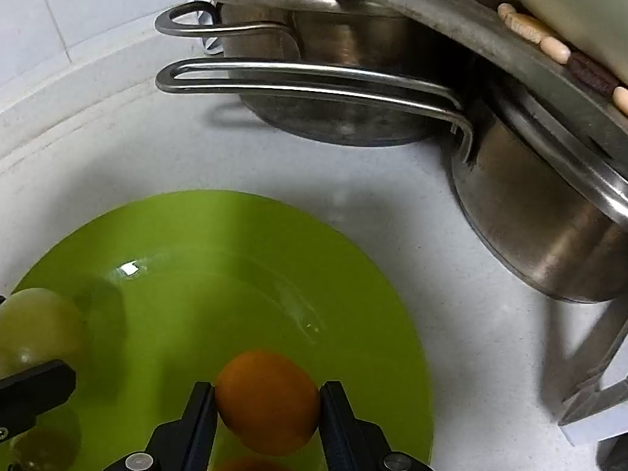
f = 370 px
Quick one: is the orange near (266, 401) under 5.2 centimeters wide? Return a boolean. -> true
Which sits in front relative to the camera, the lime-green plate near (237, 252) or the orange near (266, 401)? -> orange
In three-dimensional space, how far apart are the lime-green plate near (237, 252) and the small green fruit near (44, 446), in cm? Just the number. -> 12.9
